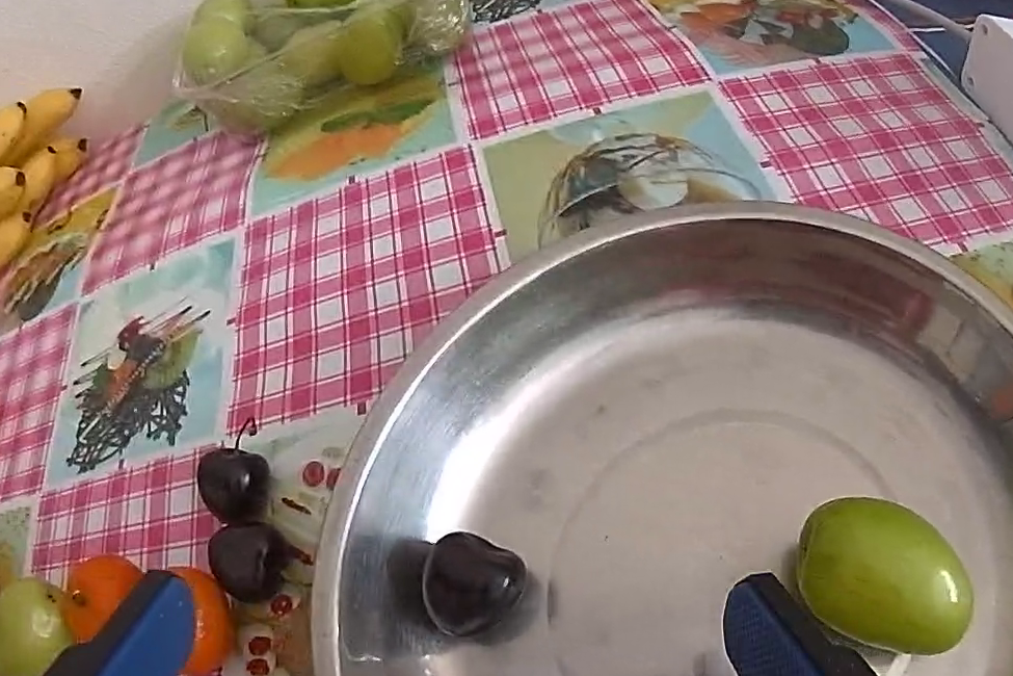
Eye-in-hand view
the dark cherry @ 474,581 observed depth ... 16.7 cm.
camera-to-round steel bowl distance ... 20.0 cm.
the dark cherry @ 474,581 breadth ... 2.7 cm.
the dark cherry @ 474,581–the round steel bowl @ 641,408 distance ... 7.9 cm.
